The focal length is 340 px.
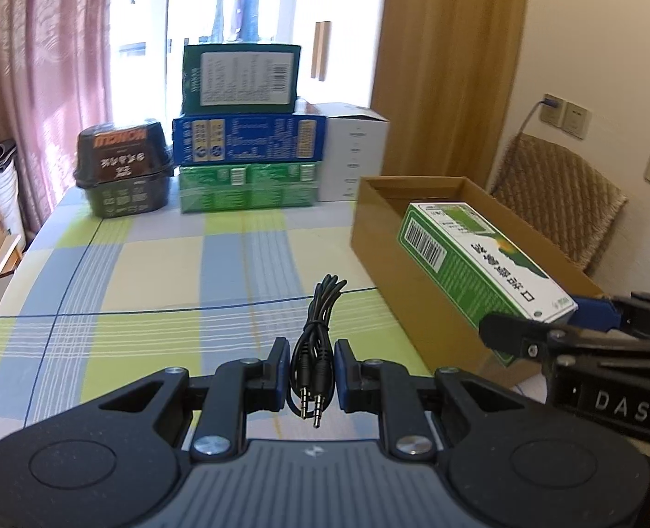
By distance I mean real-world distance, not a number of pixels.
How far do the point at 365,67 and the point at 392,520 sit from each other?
882mm

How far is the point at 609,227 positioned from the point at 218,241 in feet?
2.770

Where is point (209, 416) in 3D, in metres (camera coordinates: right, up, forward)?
(-0.025, -0.034, 0.067)

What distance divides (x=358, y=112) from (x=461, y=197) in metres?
0.261

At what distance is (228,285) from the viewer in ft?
1.529

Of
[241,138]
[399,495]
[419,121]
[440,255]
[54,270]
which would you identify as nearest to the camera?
[399,495]

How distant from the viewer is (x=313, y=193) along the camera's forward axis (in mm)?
666

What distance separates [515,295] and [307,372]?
0.313 ft

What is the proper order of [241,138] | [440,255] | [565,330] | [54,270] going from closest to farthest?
[565,330], [440,255], [54,270], [241,138]

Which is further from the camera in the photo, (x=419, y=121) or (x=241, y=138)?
(x=419, y=121)

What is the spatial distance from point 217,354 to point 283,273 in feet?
0.563

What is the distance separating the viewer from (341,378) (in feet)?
0.334

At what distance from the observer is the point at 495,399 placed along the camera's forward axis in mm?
77

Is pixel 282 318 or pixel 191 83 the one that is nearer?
pixel 282 318

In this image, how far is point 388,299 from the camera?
1.412 feet

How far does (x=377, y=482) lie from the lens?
0.166 feet

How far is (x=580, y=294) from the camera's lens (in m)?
0.344

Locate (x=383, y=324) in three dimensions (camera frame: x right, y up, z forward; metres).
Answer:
(0.076, -0.078, 0.441)

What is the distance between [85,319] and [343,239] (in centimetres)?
42.9

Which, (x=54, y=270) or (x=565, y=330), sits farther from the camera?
(x=54, y=270)

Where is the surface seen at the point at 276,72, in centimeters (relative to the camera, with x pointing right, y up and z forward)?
(-7.8, 31.7, 50.5)

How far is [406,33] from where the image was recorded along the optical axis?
27.00 inches

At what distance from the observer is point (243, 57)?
0.475 meters
